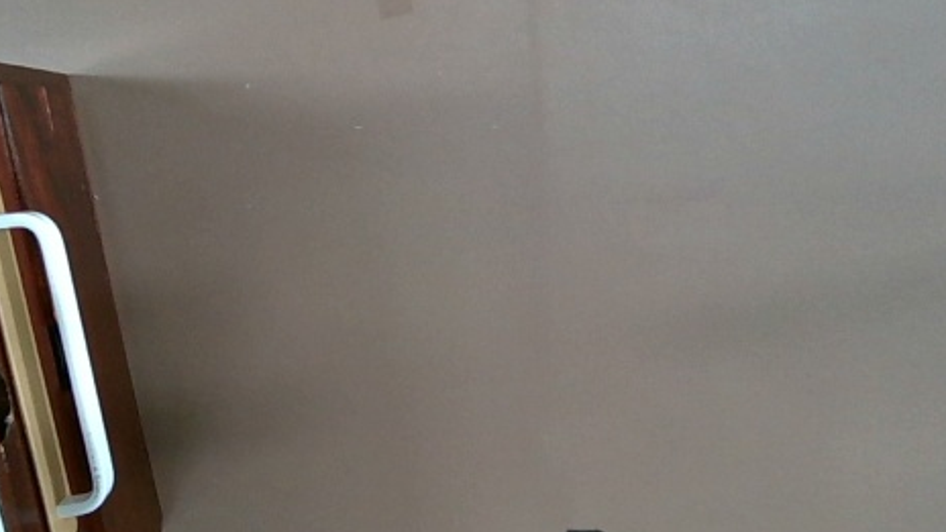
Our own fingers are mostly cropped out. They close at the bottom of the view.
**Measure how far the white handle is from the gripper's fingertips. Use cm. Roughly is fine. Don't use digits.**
Thirty-one centimetres.

